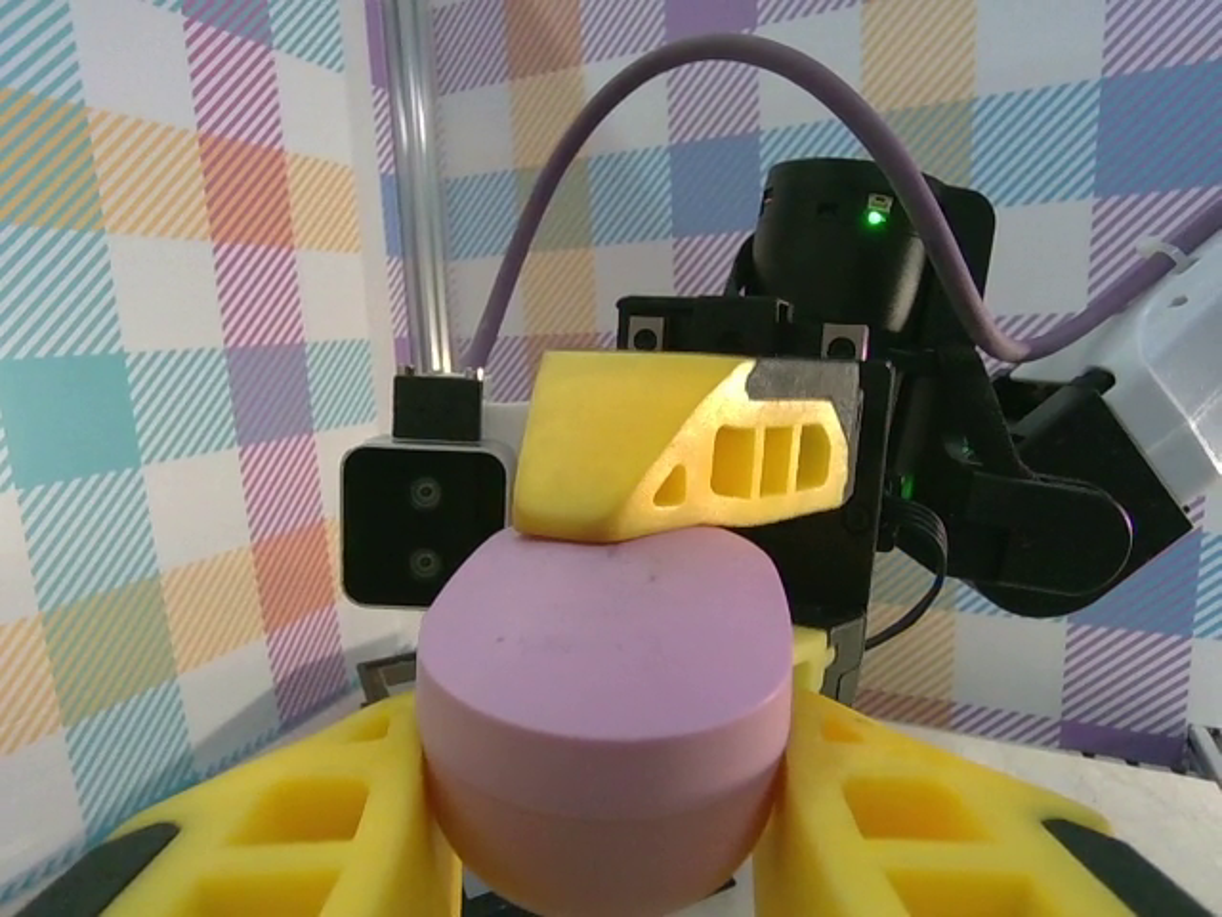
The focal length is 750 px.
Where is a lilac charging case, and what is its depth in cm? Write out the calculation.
Location: (608, 698)
Edges: (419, 723), (791, 723)
Span in the image = 791 - 419 = 372 px
Real span: about 3.5 cm
Depth = focal length * real span / span in the image = 750 * 3.5 / 372 = 7.1 cm
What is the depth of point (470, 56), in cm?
79.7
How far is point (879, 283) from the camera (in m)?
0.214
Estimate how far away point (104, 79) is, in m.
0.546
